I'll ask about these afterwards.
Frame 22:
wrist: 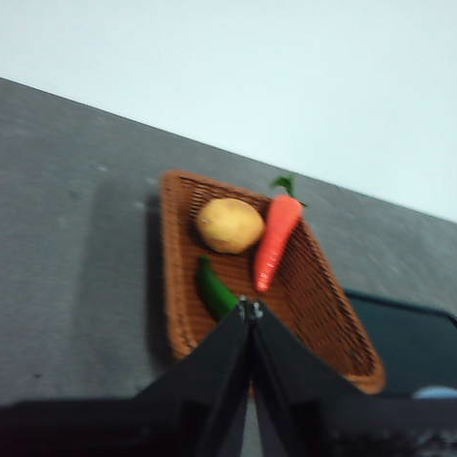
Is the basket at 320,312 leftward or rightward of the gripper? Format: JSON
{"result": "right"}

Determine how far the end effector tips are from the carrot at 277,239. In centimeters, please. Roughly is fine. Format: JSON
{"result_cm": 40}

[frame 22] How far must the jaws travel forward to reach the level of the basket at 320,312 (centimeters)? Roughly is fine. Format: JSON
{"result_cm": 29}

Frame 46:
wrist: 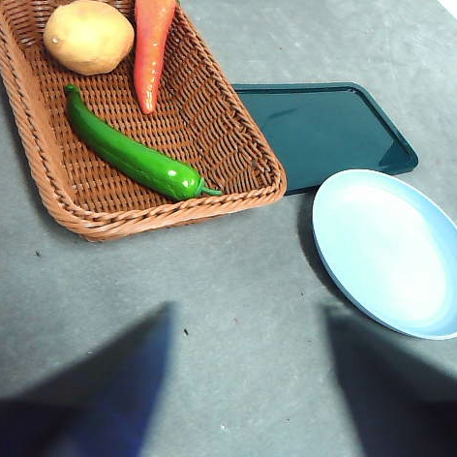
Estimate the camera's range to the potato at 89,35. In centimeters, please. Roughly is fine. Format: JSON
{"result_cm": 40}

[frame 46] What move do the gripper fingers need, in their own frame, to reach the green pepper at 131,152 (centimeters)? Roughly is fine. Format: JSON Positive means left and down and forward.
{"left_cm": 10, "down_cm": 0, "forward_cm": 26}

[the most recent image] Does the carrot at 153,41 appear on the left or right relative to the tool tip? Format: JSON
{"result": "left"}

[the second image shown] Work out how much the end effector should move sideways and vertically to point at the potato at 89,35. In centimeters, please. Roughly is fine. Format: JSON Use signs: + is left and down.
{"left_cm": 15, "down_cm": -9}

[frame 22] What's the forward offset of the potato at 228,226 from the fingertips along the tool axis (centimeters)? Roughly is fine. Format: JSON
{"result_cm": 35}

